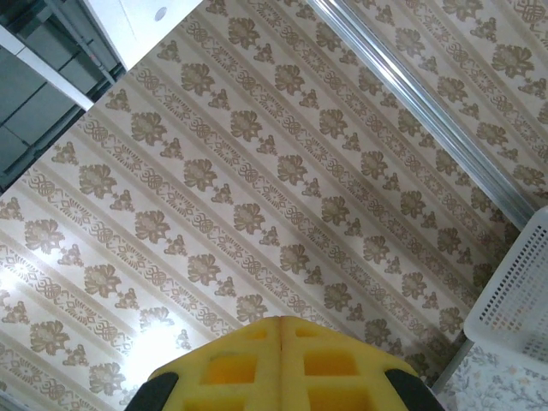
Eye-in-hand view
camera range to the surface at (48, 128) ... 3237 mm.
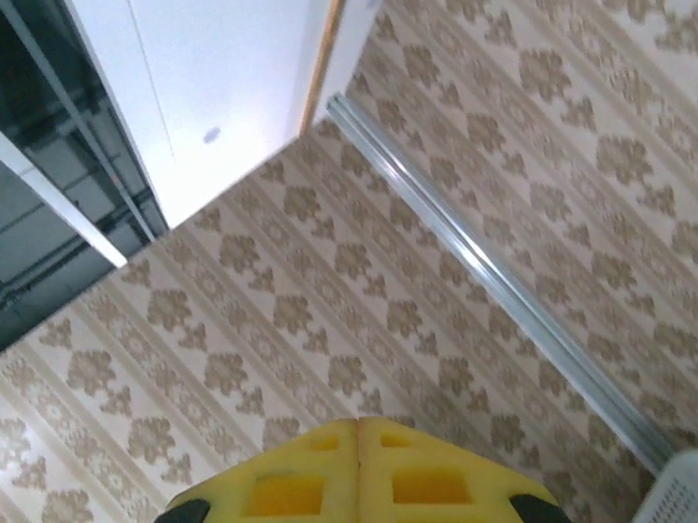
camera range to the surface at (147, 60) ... 2165 mm.
